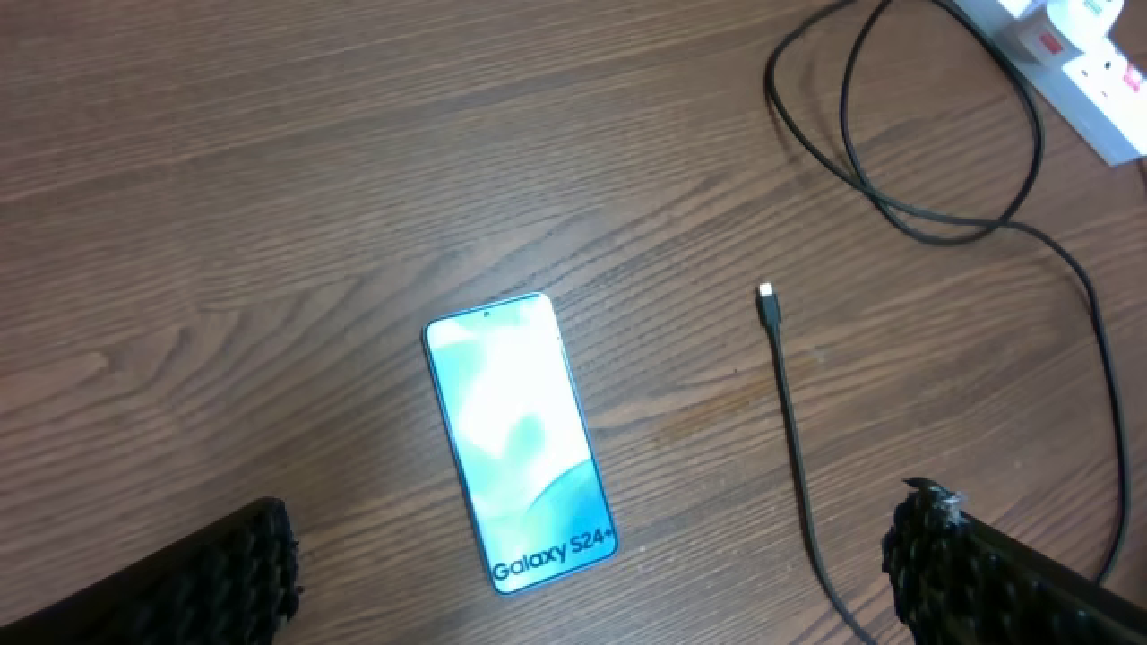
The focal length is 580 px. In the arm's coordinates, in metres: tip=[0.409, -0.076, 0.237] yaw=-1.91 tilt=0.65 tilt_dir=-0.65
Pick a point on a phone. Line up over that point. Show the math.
Phone: at (495, 352)
Spot straight below the gripper: (474, 447)
Gap right in the picture ≈ 0.010 m
Gap up in the picture ≈ 0.053 m
Picture right, in the arm's axes = (cos(yaw), sin(yaw)) = (cos(-1.91), sin(-1.91)) = (-0.333, -0.943)
Picture up, in the arm's axes = (-sin(yaw), cos(yaw)) = (0.943, -0.333)
Move = gap right · picture right + gap up · picture up = 0.010 · (-0.333, -0.943) + 0.053 · (0.943, -0.333) = (0.047, -0.027) m
New position = tip + move = (0.409, -0.076) + (0.047, -0.027) = (0.456, -0.103) m
Length of the move = √(0.047² + (-0.027)²) = 0.054 m
Already lined up (within 0.02 m)? 0.054 ≥ 0.02, so no
